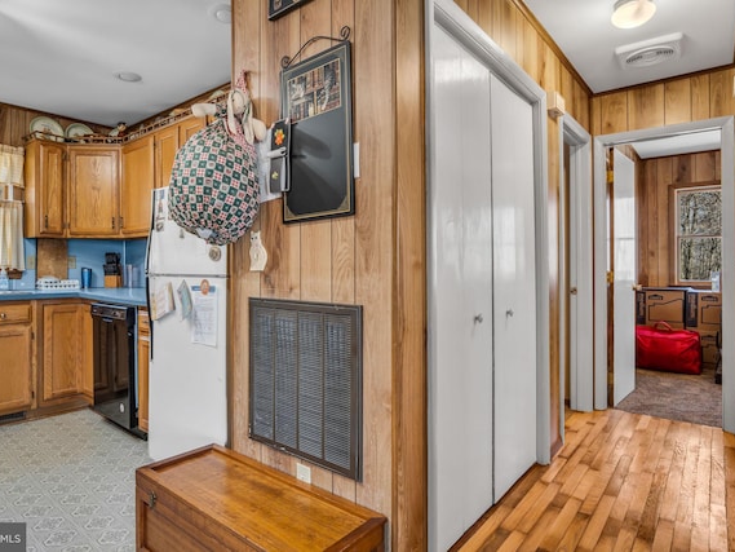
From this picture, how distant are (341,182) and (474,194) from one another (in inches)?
25.7

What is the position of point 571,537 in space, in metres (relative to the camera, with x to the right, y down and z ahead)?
(0.83, 1.06, 1.91)

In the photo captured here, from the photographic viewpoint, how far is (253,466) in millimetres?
1809

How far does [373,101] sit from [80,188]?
11.8ft

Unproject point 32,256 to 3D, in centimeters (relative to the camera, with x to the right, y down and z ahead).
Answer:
(-299, -17, 402)

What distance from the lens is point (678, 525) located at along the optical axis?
79.7 inches

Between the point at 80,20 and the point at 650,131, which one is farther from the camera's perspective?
the point at 650,131

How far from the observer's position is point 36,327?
11.6ft

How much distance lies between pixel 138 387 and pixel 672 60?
4060mm

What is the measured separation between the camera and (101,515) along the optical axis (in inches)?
83.4

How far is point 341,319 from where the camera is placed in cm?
158

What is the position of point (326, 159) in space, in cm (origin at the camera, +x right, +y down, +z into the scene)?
(-15, -41, 162)

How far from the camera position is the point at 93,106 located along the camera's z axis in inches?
154

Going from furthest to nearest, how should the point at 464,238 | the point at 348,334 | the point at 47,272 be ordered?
the point at 47,272 > the point at 464,238 > the point at 348,334

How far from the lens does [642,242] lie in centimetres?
601

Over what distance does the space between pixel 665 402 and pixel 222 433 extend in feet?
11.6

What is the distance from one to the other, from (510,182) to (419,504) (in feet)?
5.01

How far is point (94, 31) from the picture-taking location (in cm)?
270

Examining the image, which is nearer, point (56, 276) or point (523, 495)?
point (523, 495)

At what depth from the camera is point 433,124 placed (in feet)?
5.31

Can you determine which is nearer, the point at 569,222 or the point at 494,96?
the point at 494,96

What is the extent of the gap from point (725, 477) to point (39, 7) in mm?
4423

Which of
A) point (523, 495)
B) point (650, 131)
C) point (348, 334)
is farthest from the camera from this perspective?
point (650, 131)
